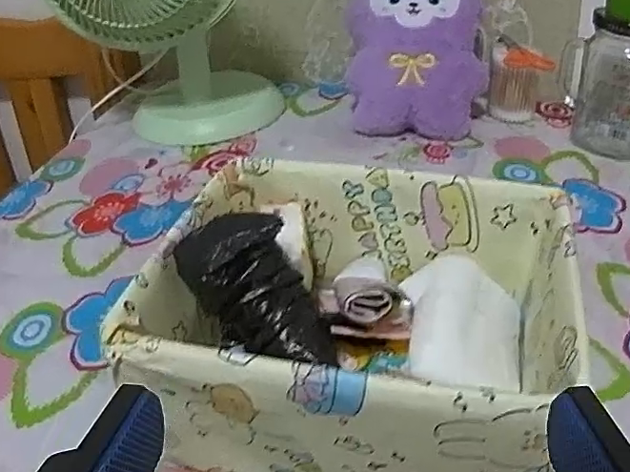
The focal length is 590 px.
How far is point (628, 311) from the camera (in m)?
0.367
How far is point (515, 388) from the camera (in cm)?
28.5
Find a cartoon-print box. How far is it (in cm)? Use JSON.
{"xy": [360, 440], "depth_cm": 21.9}
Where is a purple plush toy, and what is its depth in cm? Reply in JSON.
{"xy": [414, 9], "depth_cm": 55.0}
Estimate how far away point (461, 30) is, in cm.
55.4
